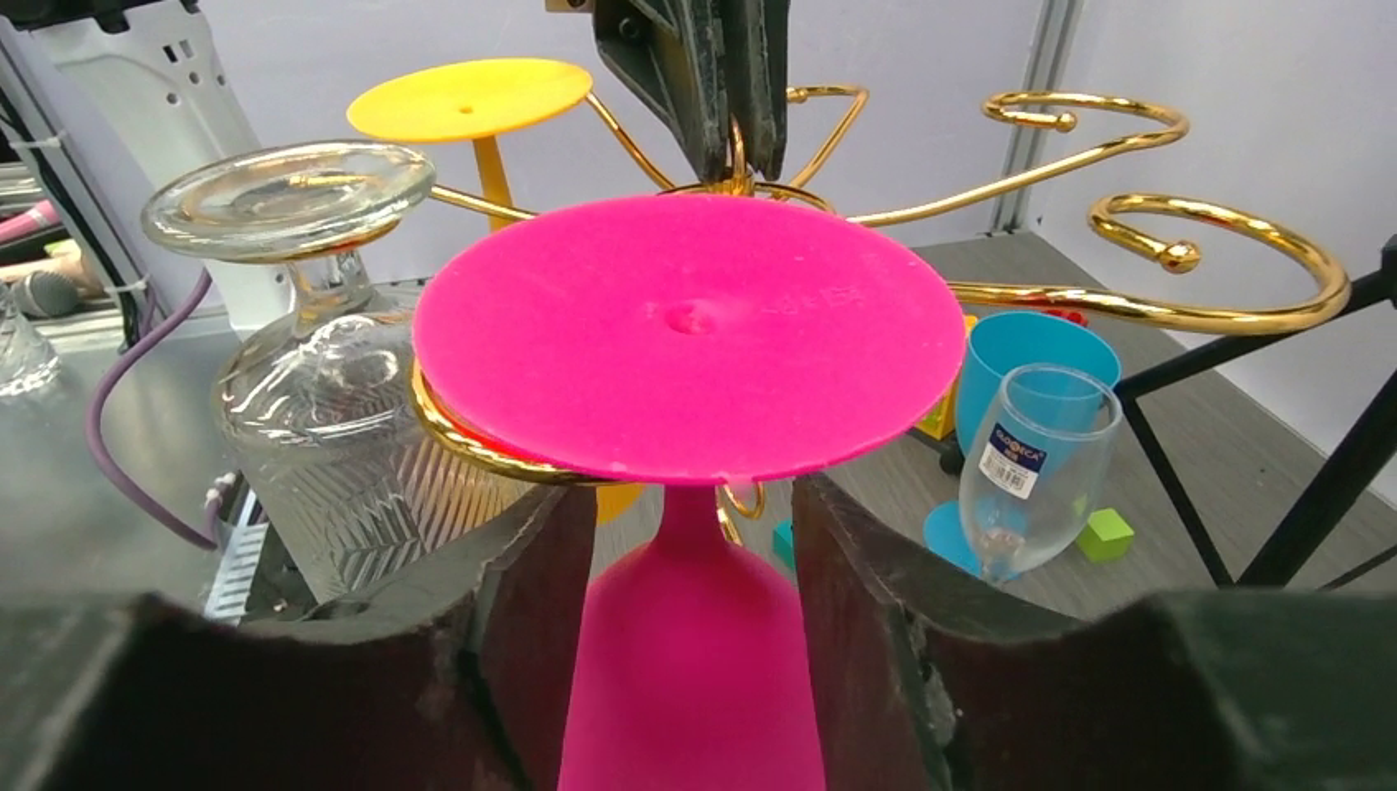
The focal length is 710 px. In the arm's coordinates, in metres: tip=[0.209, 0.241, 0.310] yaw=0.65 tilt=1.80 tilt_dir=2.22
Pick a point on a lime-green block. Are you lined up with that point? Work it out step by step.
Lime-green block: at (1102, 542)
Spot straight below the gripper: (687, 478)
Offset right in the picture ≈ 0.274 m
Offset up in the picture ≈ 0.214 m (as if seen from straight overhead; perspective puts the point's pixel below the landing spot)
Picture right, in the arm's axes = (cos(yaw), sin(yaw)) = (cos(0.65), sin(0.65)) = (0.796, 0.605)
Picture up, in the arm's axes = (-sin(yaw), cos(yaw)) = (-0.605, 0.796)
Move = offset right × picture right + offset up × picture up = 0.274 × (0.796, 0.605) + 0.214 × (-0.605, 0.796) = (0.089, 0.336) m
New position = tip + move = (0.209, 0.241) + (0.089, 0.336) = (0.298, 0.577) m
Distance to move = √(0.089² + 0.336²) = 0.348 m
Lined up (within 0.02 m)? 0.348 ≥ 0.02, so no
